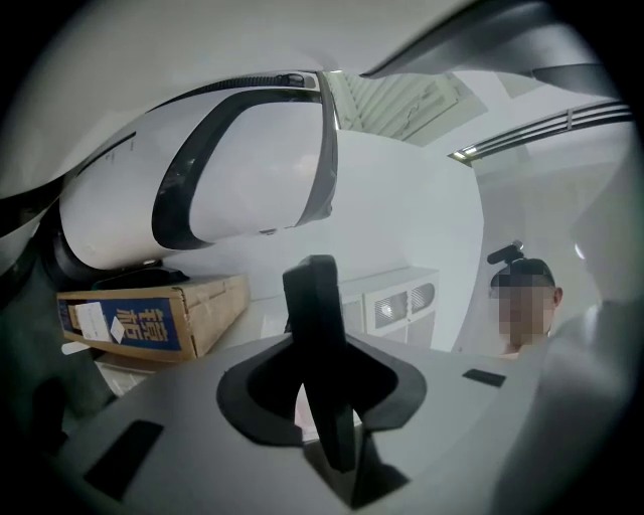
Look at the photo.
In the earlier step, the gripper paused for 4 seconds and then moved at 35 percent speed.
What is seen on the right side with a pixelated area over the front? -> A person's head
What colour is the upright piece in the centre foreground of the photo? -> The upright piece is black.
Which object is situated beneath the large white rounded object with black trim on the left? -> A cardboard box is beneath the large white rounded object.
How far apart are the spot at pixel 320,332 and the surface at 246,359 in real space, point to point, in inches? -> About 1.6 inches.
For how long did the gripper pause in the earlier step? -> The gripper paused for 4 seconds.
